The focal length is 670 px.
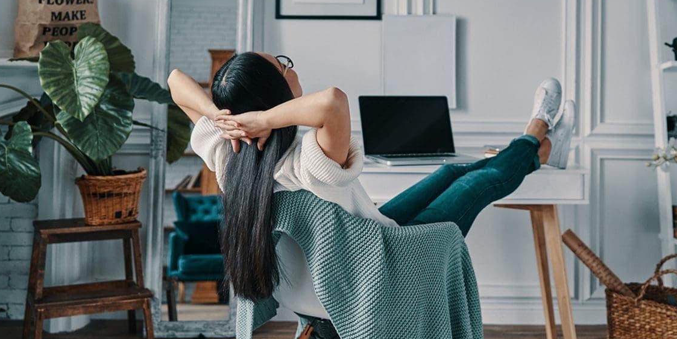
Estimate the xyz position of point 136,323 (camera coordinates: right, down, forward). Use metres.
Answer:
(-0.88, 0.67, 2.95)

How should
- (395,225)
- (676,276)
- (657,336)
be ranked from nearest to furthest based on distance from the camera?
(395,225)
(657,336)
(676,276)

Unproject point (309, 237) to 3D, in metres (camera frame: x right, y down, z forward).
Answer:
(-0.06, 0.14, 1.34)

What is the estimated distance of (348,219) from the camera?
4.40 ft

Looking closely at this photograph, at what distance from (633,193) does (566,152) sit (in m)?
0.81

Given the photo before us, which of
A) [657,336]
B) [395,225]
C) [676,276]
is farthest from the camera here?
[676,276]

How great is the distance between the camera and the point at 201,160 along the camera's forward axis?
297 centimetres

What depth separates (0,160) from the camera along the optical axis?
7.84 ft

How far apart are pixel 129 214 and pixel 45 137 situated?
59cm

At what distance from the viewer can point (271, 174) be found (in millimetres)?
1338

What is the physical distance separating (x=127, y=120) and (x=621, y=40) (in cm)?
215

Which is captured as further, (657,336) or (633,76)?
(633,76)

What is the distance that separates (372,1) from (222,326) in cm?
156

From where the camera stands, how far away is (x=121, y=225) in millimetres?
2672

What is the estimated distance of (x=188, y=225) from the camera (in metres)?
2.91

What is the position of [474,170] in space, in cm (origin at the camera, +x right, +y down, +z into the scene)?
(42, 0, 206)

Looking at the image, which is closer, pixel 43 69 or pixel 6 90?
pixel 43 69

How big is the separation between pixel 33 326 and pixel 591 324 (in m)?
2.49

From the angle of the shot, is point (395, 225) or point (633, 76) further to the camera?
point (633, 76)

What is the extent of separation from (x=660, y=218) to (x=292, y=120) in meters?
2.16

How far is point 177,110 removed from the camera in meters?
2.92

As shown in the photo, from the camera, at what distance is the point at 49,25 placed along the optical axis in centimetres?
289

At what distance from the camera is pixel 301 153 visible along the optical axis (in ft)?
4.29
